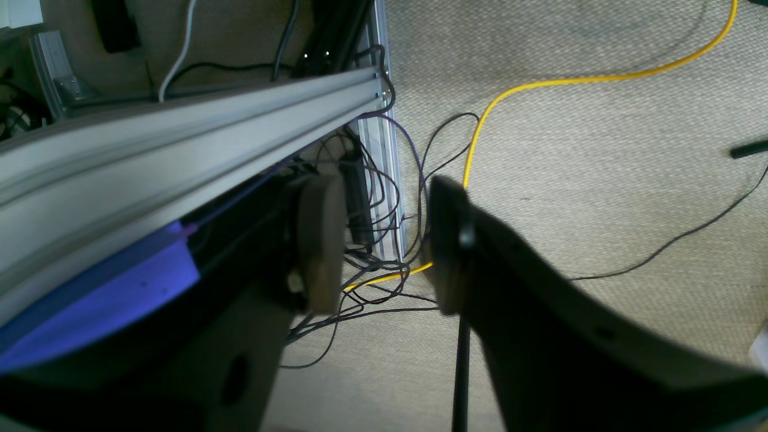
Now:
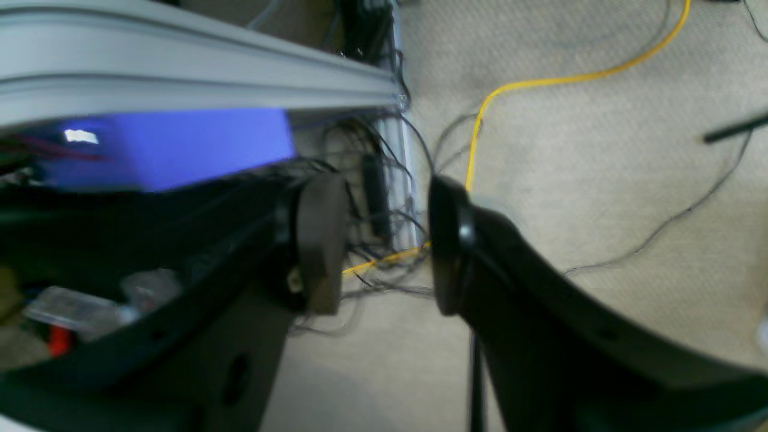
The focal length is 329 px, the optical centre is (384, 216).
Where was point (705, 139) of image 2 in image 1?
[731, 152]
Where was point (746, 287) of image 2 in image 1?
[748, 305]
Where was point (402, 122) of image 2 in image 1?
[385, 121]
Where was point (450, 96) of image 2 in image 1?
[443, 89]
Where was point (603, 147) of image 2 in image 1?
[617, 155]
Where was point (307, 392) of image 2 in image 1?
[294, 379]
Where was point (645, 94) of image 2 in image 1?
[674, 97]
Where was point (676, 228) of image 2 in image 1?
[685, 244]
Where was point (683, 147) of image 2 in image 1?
[706, 160]
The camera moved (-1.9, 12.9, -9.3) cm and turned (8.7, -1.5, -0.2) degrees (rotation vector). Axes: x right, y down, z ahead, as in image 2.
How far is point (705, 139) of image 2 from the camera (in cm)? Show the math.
Same point in image 1: (731, 152)
Lens distortion: small
Corrected for the turn = (731, 152) rotated by (-8.7, 1.5, 0.2) degrees = (743, 203)
Parallax in y = 203 − 139 = 64 px
Pixels from centre = 203 − 216 = -13 px
Depth = (focal length × move down − pixels from centre × move ahead) ÷ parallax = (329 × 12.9 − (-13) × (-9.3)) ÷ 64 = (4244.1 − 120.9) ÷ 64 = 4123.2 ÷ 64 = 64.4 cm
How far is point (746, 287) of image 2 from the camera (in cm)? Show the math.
Same point in image 1: (748, 305)
Lens distortion: too large to triangulate
Depth ≈ 70.9 cm
